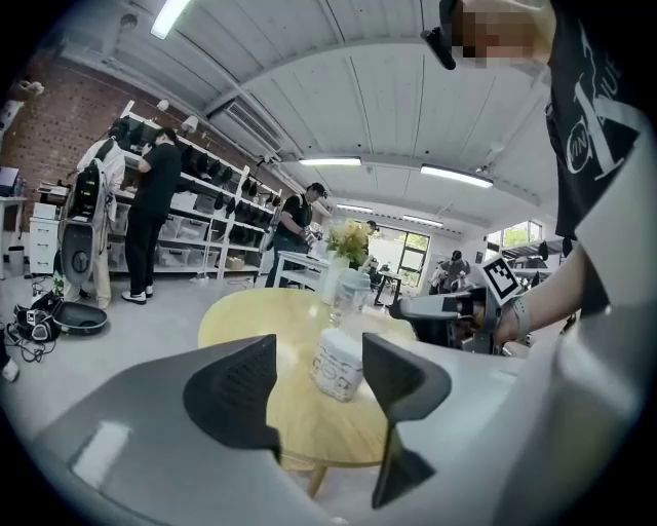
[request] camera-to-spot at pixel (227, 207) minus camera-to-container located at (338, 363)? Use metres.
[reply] ~2.0 m
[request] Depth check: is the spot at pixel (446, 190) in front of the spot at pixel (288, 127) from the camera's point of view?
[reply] no
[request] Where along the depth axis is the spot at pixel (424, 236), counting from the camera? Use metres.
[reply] ~5.1 m
